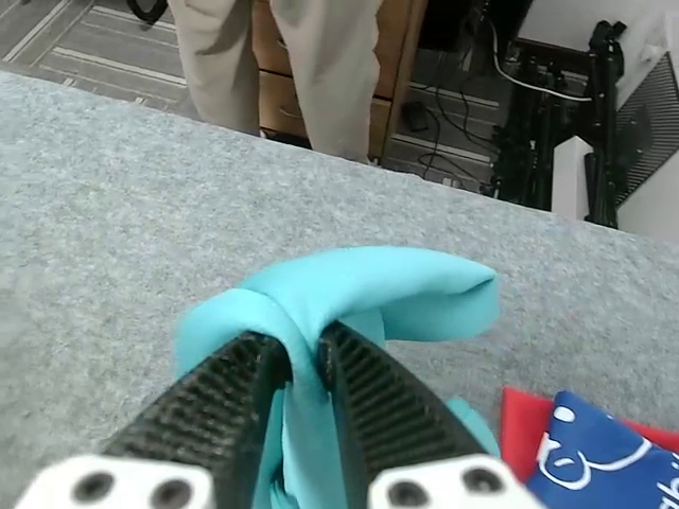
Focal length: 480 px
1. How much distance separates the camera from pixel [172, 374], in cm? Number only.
35.0
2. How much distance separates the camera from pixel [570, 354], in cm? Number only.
34.9
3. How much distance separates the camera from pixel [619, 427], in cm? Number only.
29.4
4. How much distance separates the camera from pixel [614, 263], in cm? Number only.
38.0
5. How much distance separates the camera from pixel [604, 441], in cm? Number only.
29.0
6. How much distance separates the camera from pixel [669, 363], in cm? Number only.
34.3
